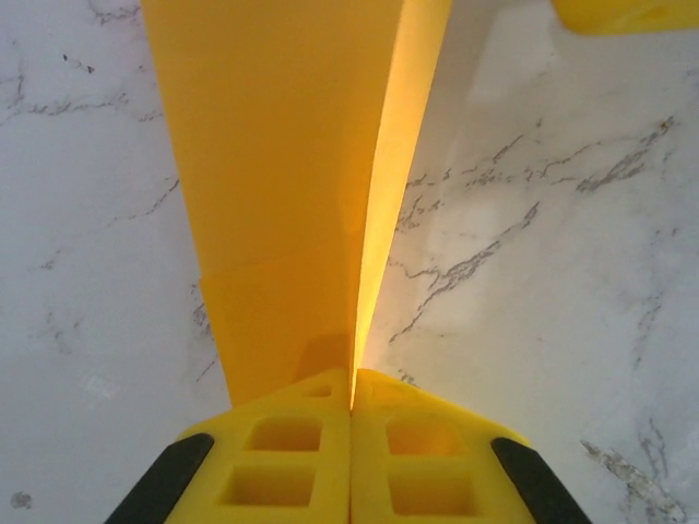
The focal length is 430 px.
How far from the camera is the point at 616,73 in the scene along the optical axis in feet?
0.349

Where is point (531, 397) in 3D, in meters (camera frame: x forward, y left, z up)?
(0.091, -0.039, -0.029)

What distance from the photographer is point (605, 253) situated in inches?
3.79

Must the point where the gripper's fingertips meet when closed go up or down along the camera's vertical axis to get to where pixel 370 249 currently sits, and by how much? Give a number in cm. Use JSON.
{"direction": "up", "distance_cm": 3.2}

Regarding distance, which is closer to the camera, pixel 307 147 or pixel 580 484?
pixel 580 484

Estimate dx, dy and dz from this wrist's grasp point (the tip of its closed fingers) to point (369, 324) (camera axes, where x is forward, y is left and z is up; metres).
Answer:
(0.005, -0.004, 0.015)

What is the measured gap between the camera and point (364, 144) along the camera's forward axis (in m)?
0.106

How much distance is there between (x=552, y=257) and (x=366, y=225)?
0.043 metres

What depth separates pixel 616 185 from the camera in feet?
0.327

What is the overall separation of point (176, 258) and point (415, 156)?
6.6 centimetres

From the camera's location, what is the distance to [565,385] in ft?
0.298

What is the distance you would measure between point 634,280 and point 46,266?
14.5cm

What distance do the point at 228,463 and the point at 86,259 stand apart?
0.080 meters

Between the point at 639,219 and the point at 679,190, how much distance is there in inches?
0.47

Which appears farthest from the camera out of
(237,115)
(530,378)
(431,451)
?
(237,115)

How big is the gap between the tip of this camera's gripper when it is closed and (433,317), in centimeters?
2.5

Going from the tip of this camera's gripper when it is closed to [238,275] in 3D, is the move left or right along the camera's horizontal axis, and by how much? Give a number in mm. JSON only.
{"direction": "left", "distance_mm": 28}

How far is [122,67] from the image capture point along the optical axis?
0.411 feet

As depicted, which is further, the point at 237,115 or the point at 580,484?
the point at 237,115

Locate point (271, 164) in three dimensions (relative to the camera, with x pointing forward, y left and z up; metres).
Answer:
(0.109, 0.020, 0.024)

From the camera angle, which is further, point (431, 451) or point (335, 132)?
point (335, 132)

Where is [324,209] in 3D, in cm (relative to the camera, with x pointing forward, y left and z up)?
(10.4, 0.6, 1.2)

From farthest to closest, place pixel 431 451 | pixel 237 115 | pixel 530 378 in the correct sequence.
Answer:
pixel 237 115 > pixel 530 378 > pixel 431 451

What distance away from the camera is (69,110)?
4.87 inches

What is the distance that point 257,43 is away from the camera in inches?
4.62

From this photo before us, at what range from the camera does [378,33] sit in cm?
11.2

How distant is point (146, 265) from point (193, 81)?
0.053 metres
